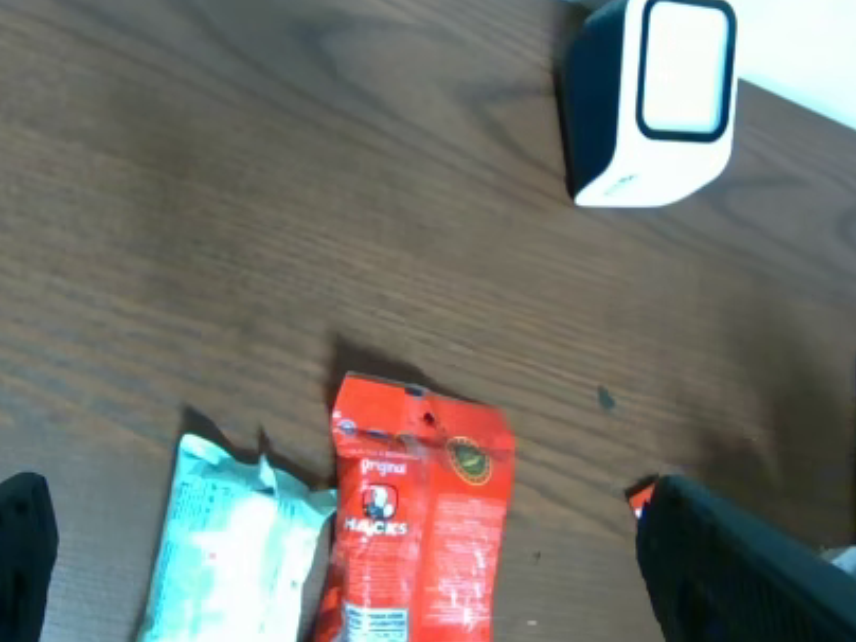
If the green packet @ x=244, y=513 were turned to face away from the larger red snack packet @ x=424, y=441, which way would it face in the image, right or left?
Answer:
Left
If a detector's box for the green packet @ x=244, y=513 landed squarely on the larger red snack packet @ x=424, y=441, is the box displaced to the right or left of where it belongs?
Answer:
Right
